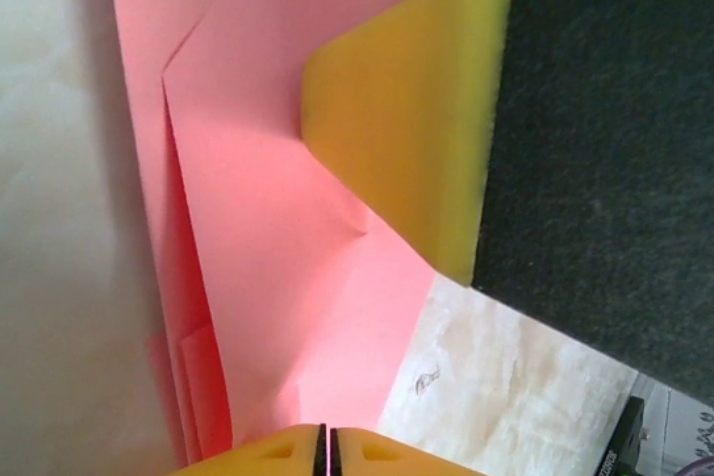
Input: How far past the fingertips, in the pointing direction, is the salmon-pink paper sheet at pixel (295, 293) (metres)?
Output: 0.020 m
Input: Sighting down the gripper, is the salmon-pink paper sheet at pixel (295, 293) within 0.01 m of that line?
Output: Nope
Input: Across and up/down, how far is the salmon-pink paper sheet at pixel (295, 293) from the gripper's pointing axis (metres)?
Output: Left by 0.007 m; up by 0.021 m
